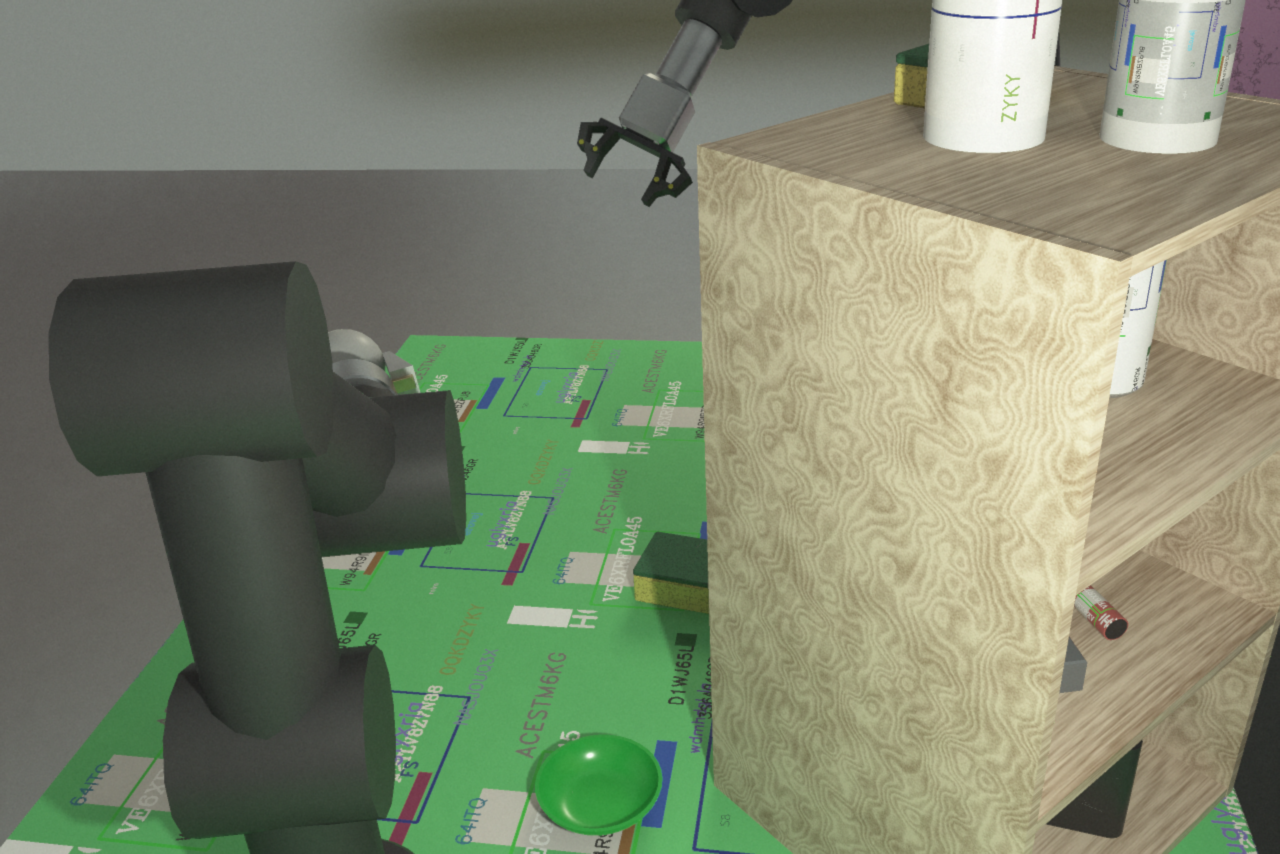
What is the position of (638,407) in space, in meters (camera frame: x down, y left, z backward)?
(-0.025, 0.002, -1.436)

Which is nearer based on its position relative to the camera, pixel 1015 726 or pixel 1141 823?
pixel 1015 726

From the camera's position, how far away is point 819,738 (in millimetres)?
747

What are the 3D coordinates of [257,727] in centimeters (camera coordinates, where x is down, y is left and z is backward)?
(16.7, 21.2, -63.1)

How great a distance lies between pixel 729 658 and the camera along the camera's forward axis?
802 mm

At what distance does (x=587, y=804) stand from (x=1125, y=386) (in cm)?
49.3

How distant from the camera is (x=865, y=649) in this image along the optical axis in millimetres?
676

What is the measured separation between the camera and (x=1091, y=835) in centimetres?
81.4

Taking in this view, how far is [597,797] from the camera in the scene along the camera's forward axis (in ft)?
2.871

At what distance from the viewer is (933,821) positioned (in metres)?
0.681

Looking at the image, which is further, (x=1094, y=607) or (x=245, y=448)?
(x=1094, y=607)

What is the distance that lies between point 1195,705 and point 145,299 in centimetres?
76.2

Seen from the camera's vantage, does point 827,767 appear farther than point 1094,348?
Yes

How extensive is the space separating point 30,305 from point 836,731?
428.7 centimetres

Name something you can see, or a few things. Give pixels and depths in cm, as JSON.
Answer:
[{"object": "bowl", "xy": [598, 784], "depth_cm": 88.7}]

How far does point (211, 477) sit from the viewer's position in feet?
1.873

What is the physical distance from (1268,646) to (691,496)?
60.5 centimetres

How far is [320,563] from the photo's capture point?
643 millimetres
